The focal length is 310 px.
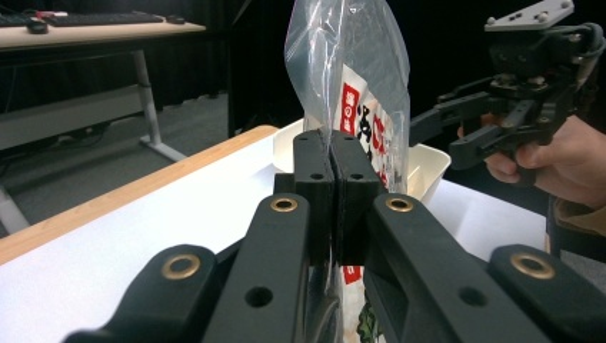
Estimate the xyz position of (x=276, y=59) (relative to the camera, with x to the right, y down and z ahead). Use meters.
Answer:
(-0.122, -0.520, 1.432)

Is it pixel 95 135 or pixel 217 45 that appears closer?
pixel 95 135

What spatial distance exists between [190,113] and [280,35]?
4.315ft

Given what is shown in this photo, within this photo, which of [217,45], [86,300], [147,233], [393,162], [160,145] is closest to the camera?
[393,162]

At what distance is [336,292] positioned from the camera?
0.303 ft

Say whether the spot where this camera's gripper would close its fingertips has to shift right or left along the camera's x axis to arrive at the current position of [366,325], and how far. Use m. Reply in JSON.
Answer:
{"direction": "right", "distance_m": 0.017}

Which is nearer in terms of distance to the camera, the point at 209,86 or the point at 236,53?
the point at 236,53

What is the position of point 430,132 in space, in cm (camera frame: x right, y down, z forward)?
(12.1, -3.8, 29.4)

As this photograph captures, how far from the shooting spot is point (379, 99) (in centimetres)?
14.3

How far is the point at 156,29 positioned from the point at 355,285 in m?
1.470

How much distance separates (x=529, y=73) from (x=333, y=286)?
0.899ft

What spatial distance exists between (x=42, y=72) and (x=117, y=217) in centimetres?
175.8

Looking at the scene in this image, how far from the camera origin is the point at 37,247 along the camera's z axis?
0.366 metres

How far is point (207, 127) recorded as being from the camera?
2.228 metres

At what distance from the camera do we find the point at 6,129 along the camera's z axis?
1342 mm

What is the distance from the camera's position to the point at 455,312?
4.6 cm

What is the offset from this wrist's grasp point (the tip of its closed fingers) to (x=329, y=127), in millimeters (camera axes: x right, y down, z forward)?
(5, -11, 3)

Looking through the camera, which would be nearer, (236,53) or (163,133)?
(236,53)

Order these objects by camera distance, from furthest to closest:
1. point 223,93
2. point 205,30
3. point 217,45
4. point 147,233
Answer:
point 223,93
point 217,45
point 205,30
point 147,233

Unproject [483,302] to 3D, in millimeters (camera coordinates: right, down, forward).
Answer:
(29, 21, 49)

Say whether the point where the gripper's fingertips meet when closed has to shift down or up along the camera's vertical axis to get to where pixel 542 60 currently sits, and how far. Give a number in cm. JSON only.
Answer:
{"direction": "up", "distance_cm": 8.5}

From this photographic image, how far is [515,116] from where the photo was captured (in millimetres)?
239

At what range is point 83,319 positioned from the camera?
29.6 centimetres

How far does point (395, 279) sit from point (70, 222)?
49.3 cm

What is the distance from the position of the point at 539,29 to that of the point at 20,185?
2.036 metres

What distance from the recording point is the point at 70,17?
1232 mm

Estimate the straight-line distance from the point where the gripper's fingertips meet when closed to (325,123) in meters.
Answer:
0.014
